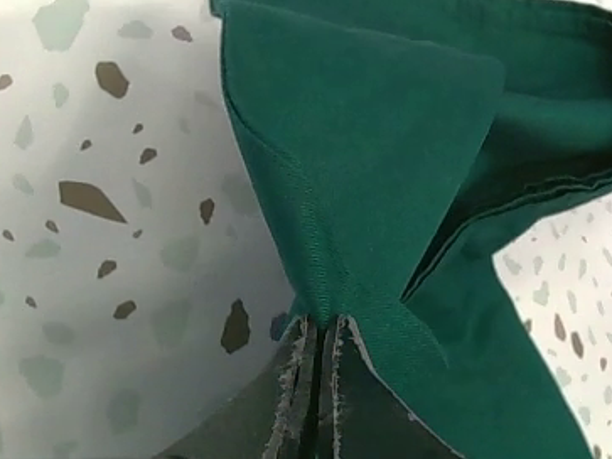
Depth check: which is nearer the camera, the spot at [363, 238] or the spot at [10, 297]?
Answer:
the spot at [363, 238]
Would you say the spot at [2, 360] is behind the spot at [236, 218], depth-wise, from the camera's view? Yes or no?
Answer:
no
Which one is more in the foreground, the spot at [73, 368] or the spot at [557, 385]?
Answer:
the spot at [73, 368]
